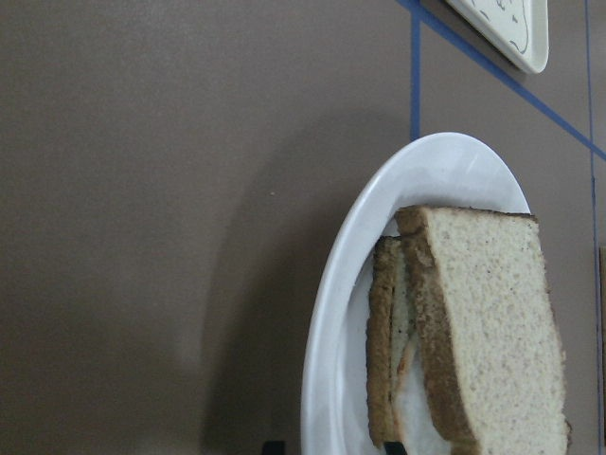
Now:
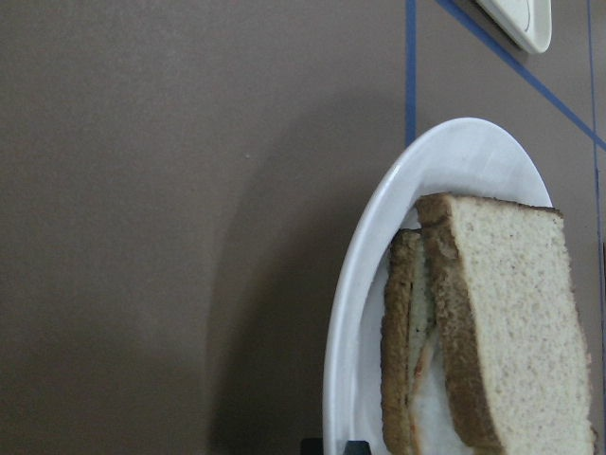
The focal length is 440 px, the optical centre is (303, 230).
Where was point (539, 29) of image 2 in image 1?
[536, 51]
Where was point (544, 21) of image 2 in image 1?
[542, 41]
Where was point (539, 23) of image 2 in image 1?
[536, 44]
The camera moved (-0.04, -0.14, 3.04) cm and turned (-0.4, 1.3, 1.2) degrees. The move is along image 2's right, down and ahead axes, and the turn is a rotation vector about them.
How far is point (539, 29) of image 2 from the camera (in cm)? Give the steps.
Match in image 1: (536, 51)
Lens distortion: small
With the camera's turn undone = (536, 51) rotated by (0.4, -1.3, -1.2) degrees = (520, 45)
Disparity in x = 520 − 539 = -19 px
Pixels from centre = 520 − 303 = 217 px
Depth = (focal length × move right − pixels from centre × move ahead) ÷ disparity = (440 × (-0.04) − 217 × 3.04) ÷ (-19) = (-17.6 − 659.68) ÷ (-19) = -677.28 ÷ (-19) = 35.6 cm
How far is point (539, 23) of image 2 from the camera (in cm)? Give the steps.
Match in image 1: (536, 44)
Lens distortion: small
With the camera's turn undone = (536, 44) rotated by (0.4, -1.3, -1.2) degrees = (520, 38)
Disparity in x = 520 − 539 = -19 px
Pixels from centre = 520 − 303 = 217 px
Depth = (focal length × move right − pixels from centre × move ahead) ÷ disparity = (440 × (-0.04) − 217 × 3.04) ÷ (-19) = (-17.6 − 659.68) ÷ (-19) = -677.28 ÷ (-19) = 35.6 cm
